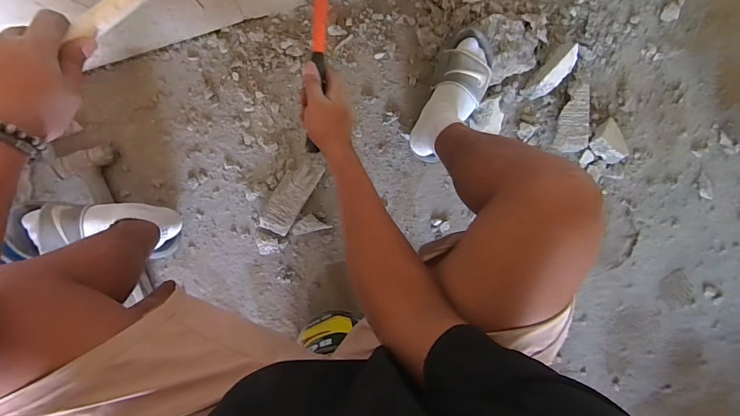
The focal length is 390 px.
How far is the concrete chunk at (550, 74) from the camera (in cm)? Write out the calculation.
Edge pixels: (576, 43), (530, 100)
Real size ~ 15.2 cm
Apparent size = sqrt((576 - 530)**2 + (100 - 43)**2) = 73 px
Distance from the camera = focal length * real size / apparent size = 390 * 15.2 / 73 = 81.2 cm
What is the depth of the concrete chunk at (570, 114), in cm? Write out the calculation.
Edge pixels: (583, 83), (568, 153)
Real size ~ 15.0 cm
Apparent size = sqrt((583 - 568)**2 + (153 - 83)**2) = 72 px
Distance from the camera = focal length * real size / apparent size = 390 * 15.0 / 72 = 81.2 cm
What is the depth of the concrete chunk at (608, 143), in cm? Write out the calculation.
Edge pixels: (598, 127), (624, 158)
Real size ~ 8.7 cm
Apparent size = sqrt((624 - 598)**2 + (158 - 127)**2) = 40 px
Distance from the camera = focal length * real size / apparent size = 390 * 8.7 / 40 = 84.8 cm
